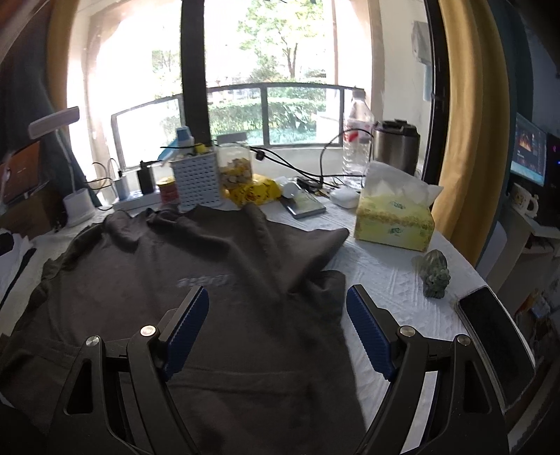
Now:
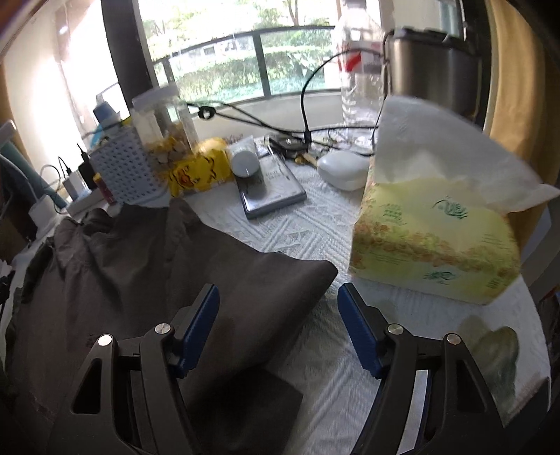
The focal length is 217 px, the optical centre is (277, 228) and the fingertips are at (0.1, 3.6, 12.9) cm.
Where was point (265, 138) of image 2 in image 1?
[294, 179]
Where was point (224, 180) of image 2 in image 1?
[273, 199]
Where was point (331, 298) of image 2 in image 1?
[347, 247]
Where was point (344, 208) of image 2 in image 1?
[347, 215]
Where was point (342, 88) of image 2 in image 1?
[343, 150]
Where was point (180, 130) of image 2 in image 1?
[248, 163]
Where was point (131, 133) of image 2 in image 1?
[213, 157]
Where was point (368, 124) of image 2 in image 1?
[358, 174]
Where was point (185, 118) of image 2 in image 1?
[249, 156]
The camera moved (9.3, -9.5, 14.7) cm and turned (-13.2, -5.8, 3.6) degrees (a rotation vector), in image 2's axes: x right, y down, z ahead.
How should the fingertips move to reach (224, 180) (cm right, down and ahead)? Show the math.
Match in image 1: (273, 199)
Lens distortion: small
Corrected for the turn = (273, 199) rotated by (13.2, 5.8, -3.6) degrees = (292, 145)
Disparity in x = 292 - 224 = 68 px
Pixels from centre = 292 - 277 = 15 px
Depth = (focal length · move right - pixels from centre · move ahead) / disparity = (217 · 9.3 - 15 · 14.7) / 68 = (2018.1 - 220.5) / 68 = 1797.6 / 68 = 26.4 cm
Right of the camera ≈ -6.8 cm
Down from the camera ≈ -6.1 cm
From the fingertips = (right, down, depth) - fingertips = (-6.8, -6.1, 26.4) - (0.1, 3.6, 12.9) = (-6.9, -9.7, 13.5) cm
If I closed now, would that point be between the fingertips? no
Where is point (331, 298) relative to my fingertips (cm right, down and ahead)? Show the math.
Match in image 1: (347, 247)
Lens distortion: small
Corrected for the turn = (347, 247) rotated by (13.2, 5.8, -3.6) degrees = (372, 191)
Disparity in y = 191 - 298 = -107 px
Pixels from centre = 191 - 228 = -37 px
Depth = (focal length · move down - pixels from centre · move ahead) / disparity = (217 · (-9.5) - (-37) · 14.7) / (-107) = (-2061.5 - (-543.9)) / (-107) = -1517.6 / (-107) = 14.2 cm
Right of the camera ≈ 3.8 cm
Down from the camera ≈ 4.9 cm
From the fingertips = (right, down, depth) - fingertips = (3.8, 4.9, 14.2) - (0.1, 3.6, 12.9) = (3.7, 1.3, 1.3) cm
If I closed now, would that point be between the fingertips? maybe
